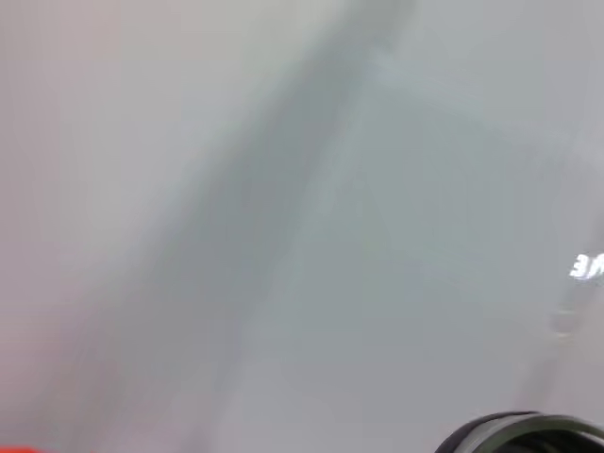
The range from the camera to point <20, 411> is 17.3 in.
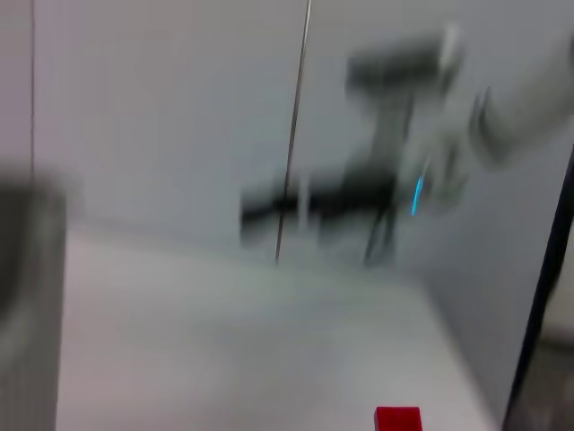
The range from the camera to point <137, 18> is 30.2 in.
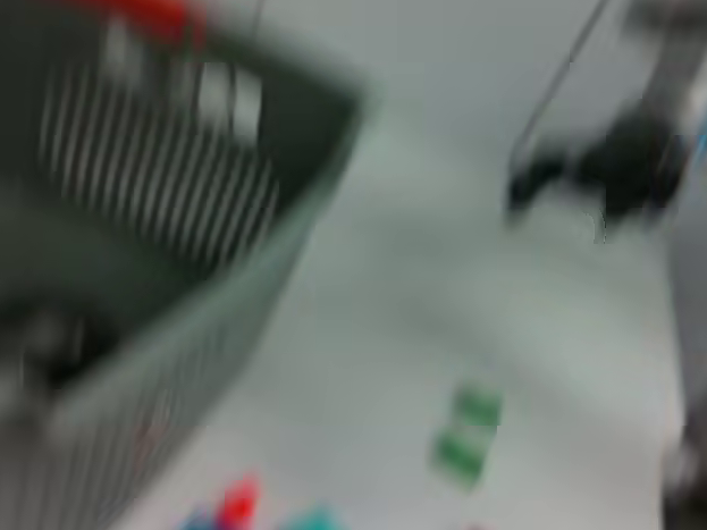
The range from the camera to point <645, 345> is 28.9 in.
